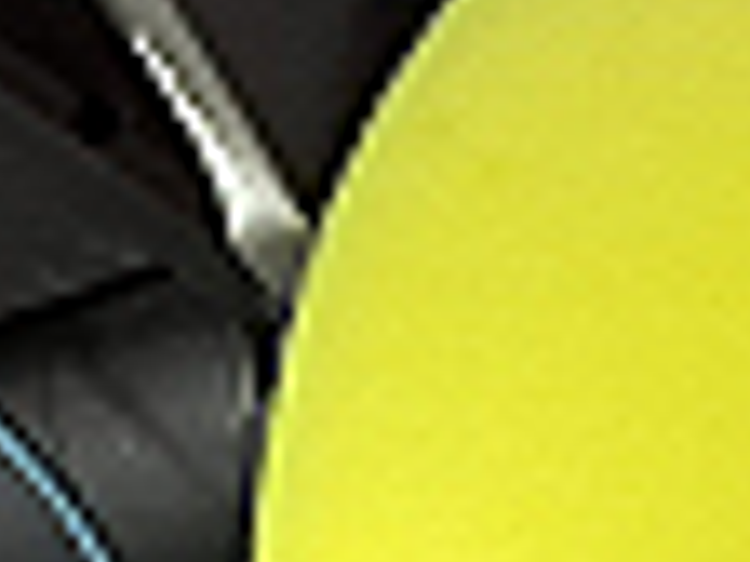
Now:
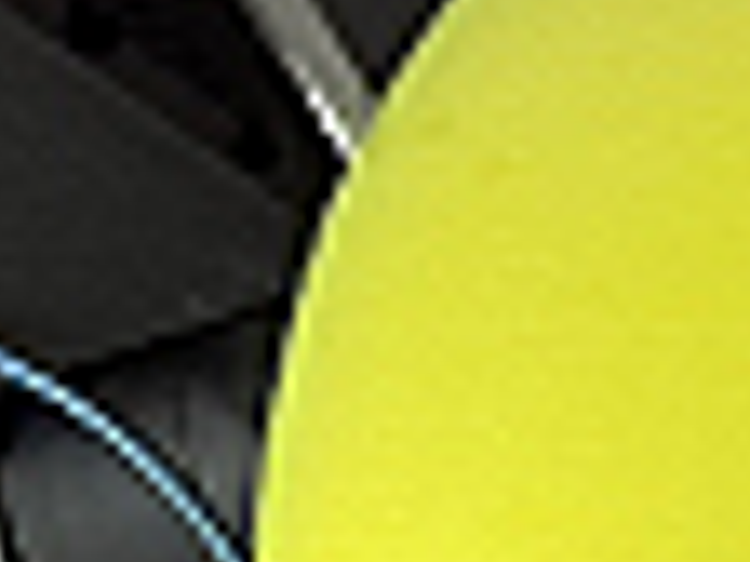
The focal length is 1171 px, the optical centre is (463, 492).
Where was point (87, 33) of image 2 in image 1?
out of view
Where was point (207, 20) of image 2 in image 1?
out of view
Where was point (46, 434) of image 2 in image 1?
out of view
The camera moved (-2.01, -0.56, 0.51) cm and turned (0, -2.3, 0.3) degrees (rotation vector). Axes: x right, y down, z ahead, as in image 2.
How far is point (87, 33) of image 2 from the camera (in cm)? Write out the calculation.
Match in image 1: out of view, so can't triangulate
Depth ≈ 18.1 cm
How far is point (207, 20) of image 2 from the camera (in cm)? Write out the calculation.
Match in image 1: out of view, so can't triangulate
Depth ≈ 19.3 cm
